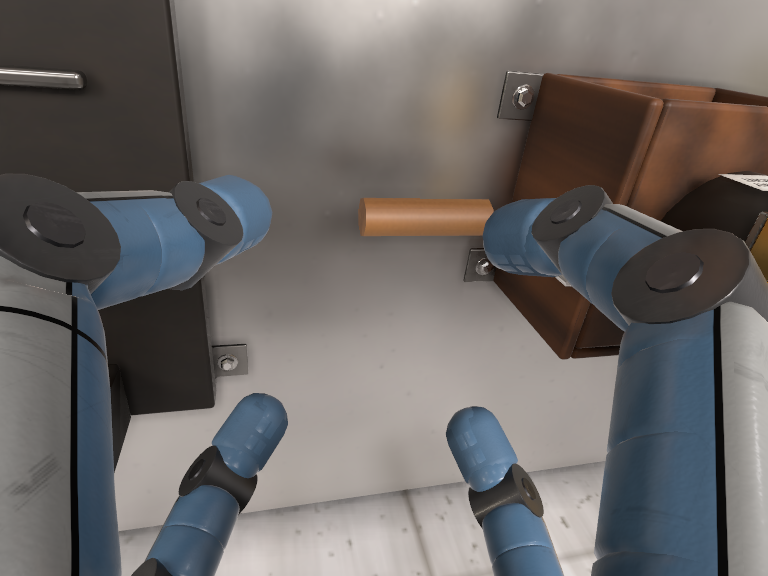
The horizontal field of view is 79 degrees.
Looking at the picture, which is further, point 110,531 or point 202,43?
point 202,43

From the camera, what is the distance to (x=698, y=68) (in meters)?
0.317

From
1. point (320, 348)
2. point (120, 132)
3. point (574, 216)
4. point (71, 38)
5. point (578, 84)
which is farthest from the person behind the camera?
point (320, 348)

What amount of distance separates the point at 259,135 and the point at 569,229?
22.7cm

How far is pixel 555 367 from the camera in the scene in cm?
43.6

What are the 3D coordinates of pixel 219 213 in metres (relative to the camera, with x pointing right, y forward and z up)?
(-0.033, 0.095, 0.015)

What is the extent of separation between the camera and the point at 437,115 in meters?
0.292

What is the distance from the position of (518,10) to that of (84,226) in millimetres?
283

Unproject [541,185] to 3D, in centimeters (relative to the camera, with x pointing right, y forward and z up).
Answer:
(10.0, 29.7, 6.5)

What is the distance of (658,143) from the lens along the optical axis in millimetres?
222

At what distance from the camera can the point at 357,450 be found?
432 millimetres

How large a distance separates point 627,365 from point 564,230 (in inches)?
1.50

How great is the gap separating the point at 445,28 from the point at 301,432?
32.2 centimetres

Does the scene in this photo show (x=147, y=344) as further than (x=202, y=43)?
Yes

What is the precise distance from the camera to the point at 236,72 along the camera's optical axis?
255 millimetres

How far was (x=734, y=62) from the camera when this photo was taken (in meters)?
0.320

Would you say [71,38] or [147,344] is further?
[147,344]

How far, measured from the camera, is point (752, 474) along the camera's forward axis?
44 millimetres

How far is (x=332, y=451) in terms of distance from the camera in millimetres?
425

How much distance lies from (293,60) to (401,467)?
1.205 feet

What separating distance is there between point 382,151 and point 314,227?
66 mm

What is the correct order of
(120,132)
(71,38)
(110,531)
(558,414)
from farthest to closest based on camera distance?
(558,414) → (120,132) → (71,38) → (110,531)

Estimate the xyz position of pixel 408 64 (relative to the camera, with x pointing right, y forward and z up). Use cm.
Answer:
(1.4, 27.3, 13.0)
